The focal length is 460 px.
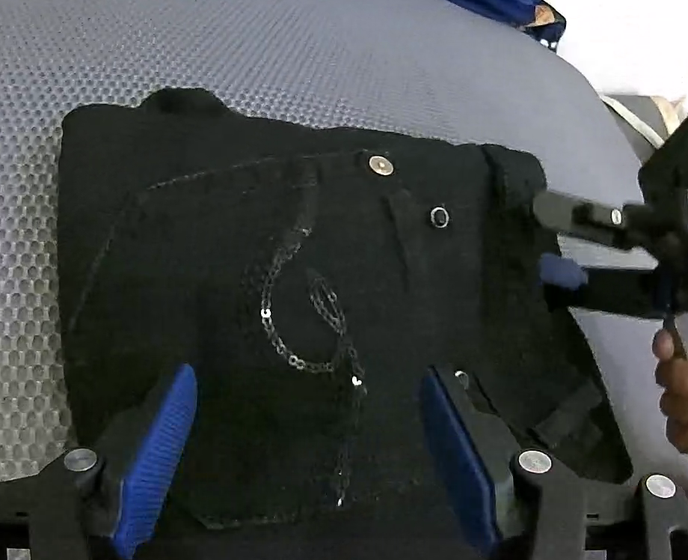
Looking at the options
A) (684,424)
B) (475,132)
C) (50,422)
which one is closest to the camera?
(50,422)

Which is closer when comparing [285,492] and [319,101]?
[285,492]

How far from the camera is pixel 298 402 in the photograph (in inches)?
6.46

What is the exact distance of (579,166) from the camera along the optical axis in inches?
17.65

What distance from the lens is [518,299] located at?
238 millimetres

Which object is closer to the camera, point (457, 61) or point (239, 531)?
point (239, 531)

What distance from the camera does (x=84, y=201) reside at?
0.15 m

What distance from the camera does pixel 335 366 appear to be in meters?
0.17

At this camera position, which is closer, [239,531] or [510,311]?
[239,531]

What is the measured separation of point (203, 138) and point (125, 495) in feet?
0.51

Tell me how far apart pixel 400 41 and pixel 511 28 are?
332 mm

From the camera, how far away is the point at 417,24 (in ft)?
1.32

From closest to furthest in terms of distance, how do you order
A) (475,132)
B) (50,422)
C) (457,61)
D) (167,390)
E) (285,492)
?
(167,390), (50,422), (285,492), (475,132), (457,61)

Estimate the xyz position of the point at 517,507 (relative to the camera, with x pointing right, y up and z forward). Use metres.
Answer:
(0.031, -0.041, 0.072)

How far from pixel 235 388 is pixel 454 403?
84mm

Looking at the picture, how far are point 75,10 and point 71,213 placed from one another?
0.504 feet

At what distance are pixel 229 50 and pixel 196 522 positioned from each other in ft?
0.82

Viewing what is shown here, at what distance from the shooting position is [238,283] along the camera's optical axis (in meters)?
0.17

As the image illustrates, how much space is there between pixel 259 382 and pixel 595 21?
0.88m

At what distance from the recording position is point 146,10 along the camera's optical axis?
23.2cm

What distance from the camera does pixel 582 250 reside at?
35.2 centimetres

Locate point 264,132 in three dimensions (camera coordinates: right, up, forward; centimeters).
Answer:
(-3.6, 6.7, 20.1)

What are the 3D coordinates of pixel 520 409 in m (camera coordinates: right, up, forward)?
(0.090, -0.067, 0.217)
